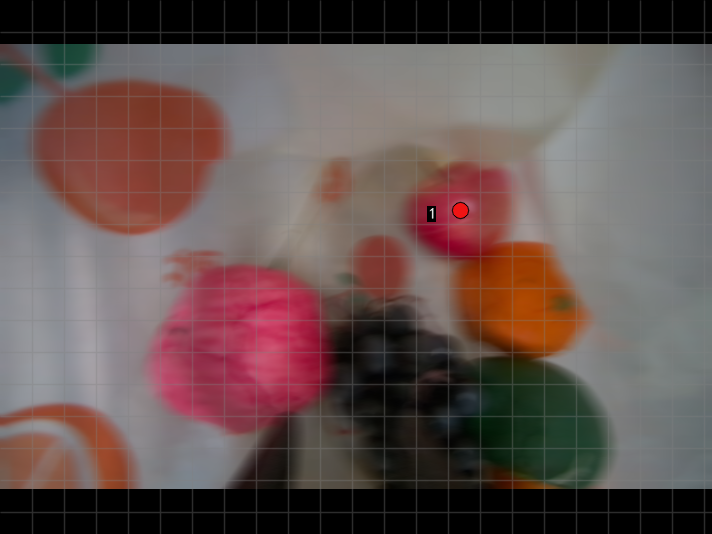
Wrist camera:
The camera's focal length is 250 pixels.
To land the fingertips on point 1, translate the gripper 7 centimeters right, 5 centimeters up and 10 centimeters forward.
